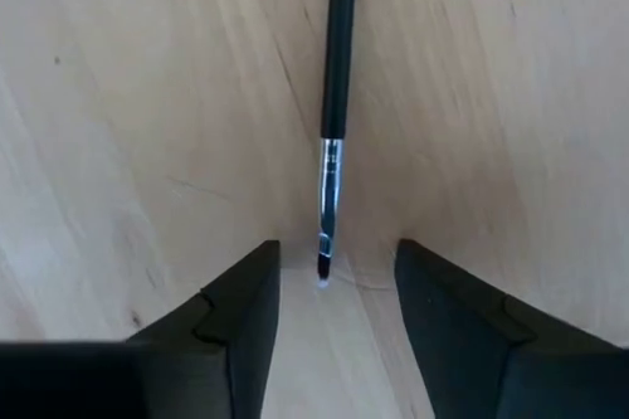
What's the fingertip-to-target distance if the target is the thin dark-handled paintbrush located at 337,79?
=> 1.9 inches.
